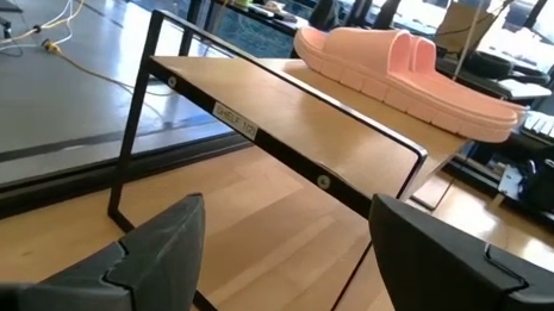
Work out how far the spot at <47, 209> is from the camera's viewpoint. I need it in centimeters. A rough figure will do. 30 centimeters
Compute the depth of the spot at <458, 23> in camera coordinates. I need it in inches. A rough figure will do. 46 inches
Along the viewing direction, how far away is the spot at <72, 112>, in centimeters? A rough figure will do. 214 centimeters
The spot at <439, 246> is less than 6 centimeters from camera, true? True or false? false
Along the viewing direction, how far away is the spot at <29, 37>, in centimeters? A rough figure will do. 284 centimeters
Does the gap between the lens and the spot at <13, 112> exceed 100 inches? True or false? false
